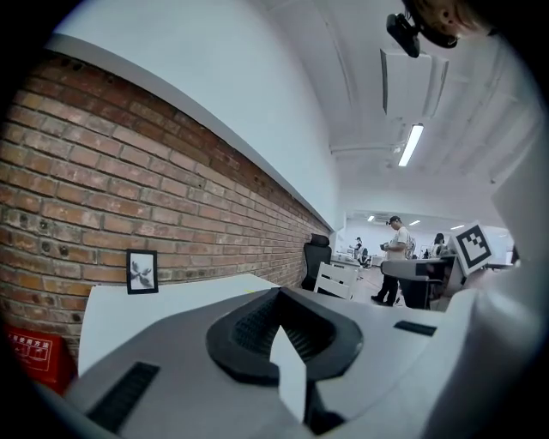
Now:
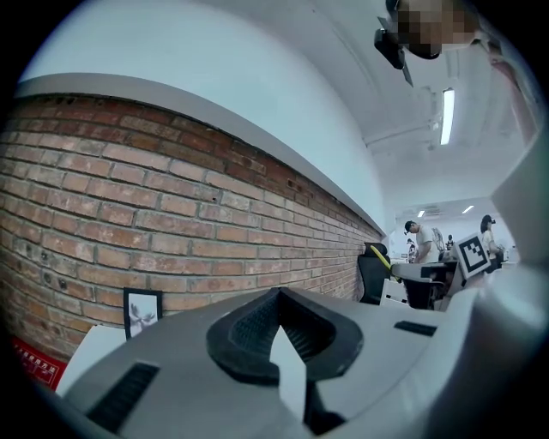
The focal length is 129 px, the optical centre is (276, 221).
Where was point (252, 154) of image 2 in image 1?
[231, 153]
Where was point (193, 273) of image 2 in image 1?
[180, 239]
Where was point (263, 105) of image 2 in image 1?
[248, 118]
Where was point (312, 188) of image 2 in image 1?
[273, 184]
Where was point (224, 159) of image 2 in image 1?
[210, 154]
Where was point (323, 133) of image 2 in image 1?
[291, 142]
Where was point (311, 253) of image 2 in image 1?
[265, 234]
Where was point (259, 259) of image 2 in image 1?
[226, 233]
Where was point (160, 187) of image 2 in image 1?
[162, 172]
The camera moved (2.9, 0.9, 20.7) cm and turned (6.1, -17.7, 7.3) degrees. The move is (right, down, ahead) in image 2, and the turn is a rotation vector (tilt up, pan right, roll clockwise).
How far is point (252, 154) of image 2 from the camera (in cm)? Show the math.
In image 1: (231, 153)
Lens distortion: too large to triangulate
Depth by eye ≈ 51.5 cm
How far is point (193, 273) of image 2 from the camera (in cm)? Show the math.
In image 1: (180, 239)
Lens distortion: too large to triangulate
Depth by eye ≈ 33.9 cm
